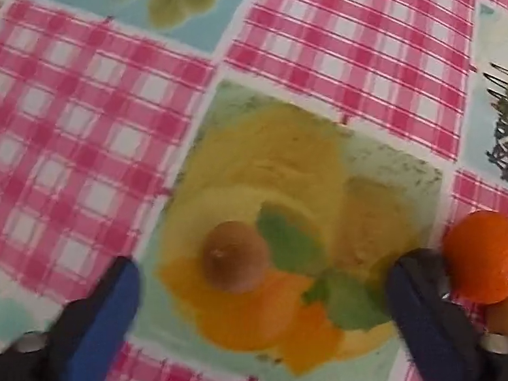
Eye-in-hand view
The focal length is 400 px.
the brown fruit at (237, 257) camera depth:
132 mm
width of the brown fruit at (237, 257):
24 mm
